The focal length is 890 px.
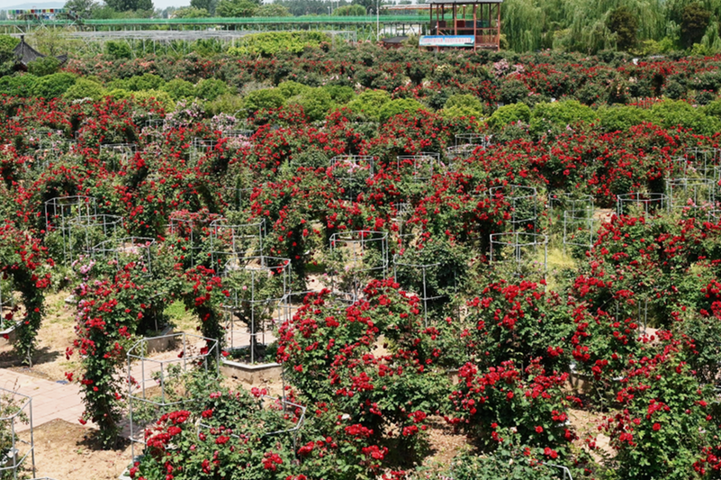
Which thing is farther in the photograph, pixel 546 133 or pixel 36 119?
pixel 36 119

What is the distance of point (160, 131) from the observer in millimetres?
27177

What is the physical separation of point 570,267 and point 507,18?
5191cm

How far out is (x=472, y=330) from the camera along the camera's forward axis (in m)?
12.8

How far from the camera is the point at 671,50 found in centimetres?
5831

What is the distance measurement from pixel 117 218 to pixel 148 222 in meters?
0.85

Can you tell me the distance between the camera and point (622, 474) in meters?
9.84

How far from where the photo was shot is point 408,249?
1517cm

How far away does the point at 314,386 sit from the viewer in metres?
10.5

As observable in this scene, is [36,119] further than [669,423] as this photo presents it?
Yes

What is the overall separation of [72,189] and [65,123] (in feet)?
33.2

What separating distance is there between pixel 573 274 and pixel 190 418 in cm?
782

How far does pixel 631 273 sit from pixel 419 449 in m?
5.44

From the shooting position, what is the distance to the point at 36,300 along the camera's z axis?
14.7 m

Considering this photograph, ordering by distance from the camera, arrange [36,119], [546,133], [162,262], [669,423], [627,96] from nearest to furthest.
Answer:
[669,423] < [162,262] < [546,133] < [36,119] < [627,96]

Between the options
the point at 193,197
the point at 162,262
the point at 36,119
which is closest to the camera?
the point at 162,262

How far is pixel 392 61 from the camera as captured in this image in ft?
159

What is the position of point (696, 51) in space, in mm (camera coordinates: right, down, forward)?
(21387, -12018, 56962)

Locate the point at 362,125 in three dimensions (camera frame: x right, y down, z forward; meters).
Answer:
(0.05, -3.46, 26.74)

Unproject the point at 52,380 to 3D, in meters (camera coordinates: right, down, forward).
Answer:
(-5.02, 2.29, 14.41)

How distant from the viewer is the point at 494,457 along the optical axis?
871 cm

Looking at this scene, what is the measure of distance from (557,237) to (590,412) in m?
8.24

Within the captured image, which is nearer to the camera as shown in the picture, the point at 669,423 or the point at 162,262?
the point at 669,423
